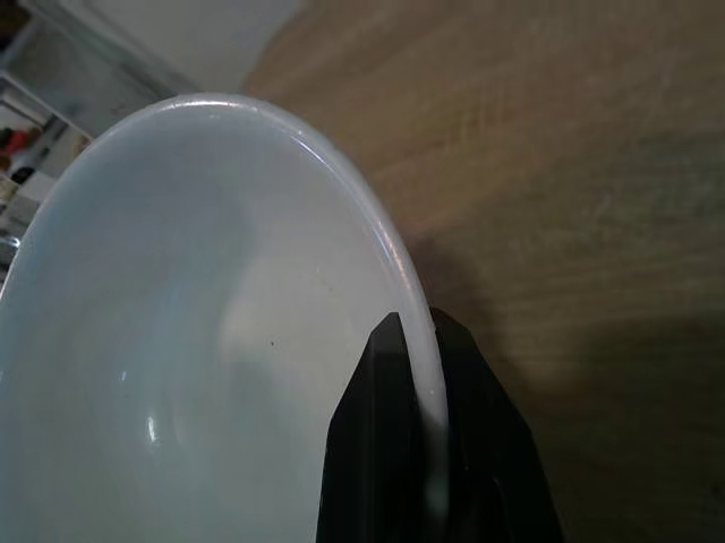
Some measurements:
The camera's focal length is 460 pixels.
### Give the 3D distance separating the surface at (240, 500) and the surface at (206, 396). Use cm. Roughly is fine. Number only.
3

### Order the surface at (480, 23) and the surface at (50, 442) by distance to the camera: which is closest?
surface at (50, 442)

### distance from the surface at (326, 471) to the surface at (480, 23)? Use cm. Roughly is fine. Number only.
28

